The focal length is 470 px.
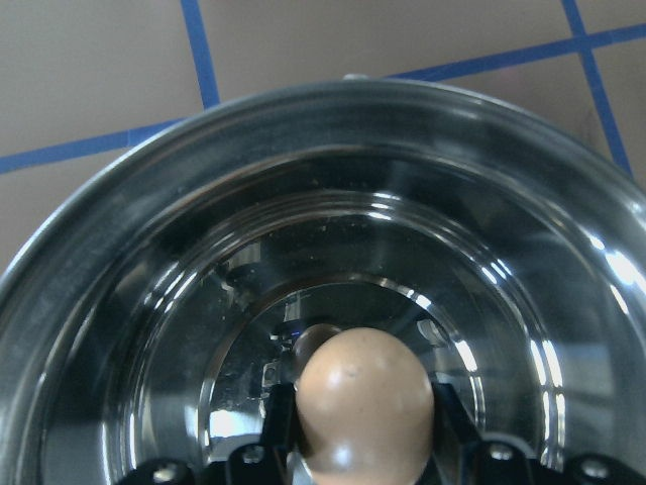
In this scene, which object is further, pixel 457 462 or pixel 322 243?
pixel 322 243

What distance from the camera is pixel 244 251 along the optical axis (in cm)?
20.0

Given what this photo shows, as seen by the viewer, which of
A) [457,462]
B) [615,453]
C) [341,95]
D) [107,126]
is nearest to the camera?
[457,462]

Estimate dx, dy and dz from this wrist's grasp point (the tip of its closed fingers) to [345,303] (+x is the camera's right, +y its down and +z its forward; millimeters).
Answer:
(-3, -29, 63)

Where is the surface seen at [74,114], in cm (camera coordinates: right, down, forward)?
(-14.5, -7.3, 26.7)

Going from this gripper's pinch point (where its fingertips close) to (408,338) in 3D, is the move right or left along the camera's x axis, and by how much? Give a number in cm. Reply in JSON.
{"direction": "right", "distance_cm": 2.7}

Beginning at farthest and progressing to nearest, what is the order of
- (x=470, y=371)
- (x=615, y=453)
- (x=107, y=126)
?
(x=107, y=126)
(x=470, y=371)
(x=615, y=453)

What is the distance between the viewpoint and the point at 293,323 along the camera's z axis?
22.1 cm

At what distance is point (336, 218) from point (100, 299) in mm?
98

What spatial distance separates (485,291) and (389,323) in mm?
47

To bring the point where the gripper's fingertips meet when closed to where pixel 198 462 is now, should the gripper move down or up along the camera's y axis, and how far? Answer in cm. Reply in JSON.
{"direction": "down", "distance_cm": 3.8}

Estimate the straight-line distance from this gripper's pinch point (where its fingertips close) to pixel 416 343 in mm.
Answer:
71

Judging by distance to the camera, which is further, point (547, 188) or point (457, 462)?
point (547, 188)

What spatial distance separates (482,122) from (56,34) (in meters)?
0.256

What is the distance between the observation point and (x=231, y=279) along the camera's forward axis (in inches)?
8.10

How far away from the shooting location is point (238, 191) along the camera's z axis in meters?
0.168

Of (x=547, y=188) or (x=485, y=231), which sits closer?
(x=547, y=188)

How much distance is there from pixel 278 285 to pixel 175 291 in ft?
0.154

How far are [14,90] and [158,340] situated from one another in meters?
0.181

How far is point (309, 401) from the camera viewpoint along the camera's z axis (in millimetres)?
140

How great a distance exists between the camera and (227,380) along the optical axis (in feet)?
0.704

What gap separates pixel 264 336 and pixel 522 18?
25.9 cm

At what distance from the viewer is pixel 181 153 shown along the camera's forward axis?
141mm

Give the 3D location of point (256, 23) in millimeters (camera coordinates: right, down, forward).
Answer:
(-43, -133, 284)

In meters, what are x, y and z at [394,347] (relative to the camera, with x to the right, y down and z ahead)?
(0.021, 0.033, 0.145)

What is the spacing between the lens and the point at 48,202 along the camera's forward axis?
259 mm

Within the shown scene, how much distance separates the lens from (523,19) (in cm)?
30.2
